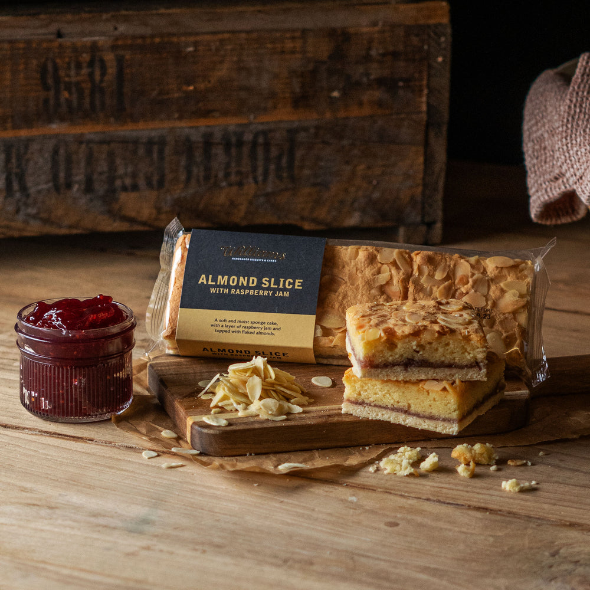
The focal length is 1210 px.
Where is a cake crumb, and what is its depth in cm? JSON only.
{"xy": [475, 454], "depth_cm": 70.5}
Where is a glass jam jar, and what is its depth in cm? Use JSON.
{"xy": [76, 360], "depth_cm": 71.9}
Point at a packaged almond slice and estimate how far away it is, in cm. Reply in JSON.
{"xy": [323, 287], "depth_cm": 79.0}
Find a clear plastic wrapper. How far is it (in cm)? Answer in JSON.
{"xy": [396, 281], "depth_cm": 78.5}
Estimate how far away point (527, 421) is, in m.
0.75
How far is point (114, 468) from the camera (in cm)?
70.0
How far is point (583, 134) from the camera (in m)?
0.87
